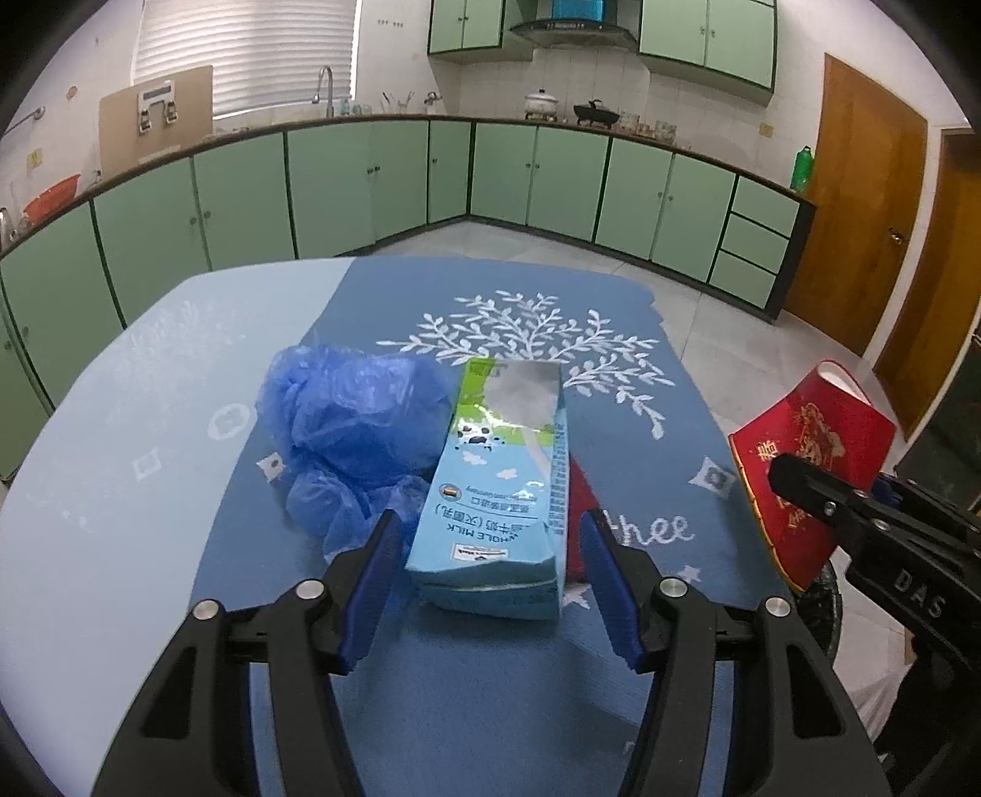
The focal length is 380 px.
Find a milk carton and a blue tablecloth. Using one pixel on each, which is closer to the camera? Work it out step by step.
Milk carton: at (496, 485), depth ≈ 14.7 cm
Blue tablecloth: at (502, 705), depth ≈ 10.2 cm
Comparison: 10.2 < 14.7
Closer: blue tablecloth
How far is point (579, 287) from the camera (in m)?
0.35
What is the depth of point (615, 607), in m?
0.08
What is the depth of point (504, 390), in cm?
17.7
